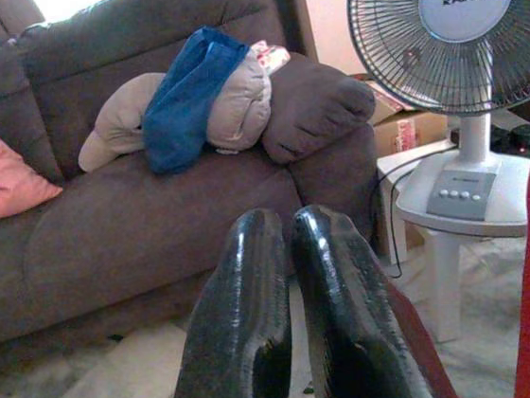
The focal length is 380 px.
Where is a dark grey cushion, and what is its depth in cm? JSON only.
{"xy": [319, 103], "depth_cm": 86.9}
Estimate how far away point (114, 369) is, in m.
1.084
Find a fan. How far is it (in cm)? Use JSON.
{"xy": [464, 44], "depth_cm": 54.0}
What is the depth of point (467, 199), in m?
0.703
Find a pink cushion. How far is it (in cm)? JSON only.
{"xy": [6, 188], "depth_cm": 108.7}
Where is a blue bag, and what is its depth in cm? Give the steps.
Position in the image: (178, 112)
Opposite edges: (154, 171), (219, 32)
Size in pixels = √((219 − 154)² + (171 − 32)²) = 153 px
Real size ≈ 41.2 cm
Depth = focal length × real size / size in pixels = 380 × 41.2 / 153 = 102.3 cm
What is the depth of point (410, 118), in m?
1.001
